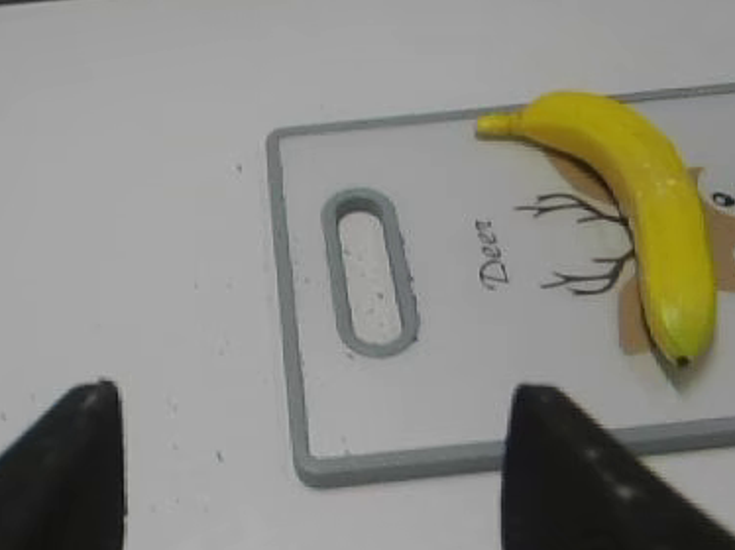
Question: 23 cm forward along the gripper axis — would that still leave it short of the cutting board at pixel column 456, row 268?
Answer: yes

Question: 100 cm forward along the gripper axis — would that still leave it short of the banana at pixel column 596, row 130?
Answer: no

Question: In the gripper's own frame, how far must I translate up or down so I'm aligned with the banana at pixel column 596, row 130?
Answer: 7.6 cm down

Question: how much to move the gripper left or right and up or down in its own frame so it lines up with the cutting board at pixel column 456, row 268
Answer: 8.2 cm right, 14.0 cm down

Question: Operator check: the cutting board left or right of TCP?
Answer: right

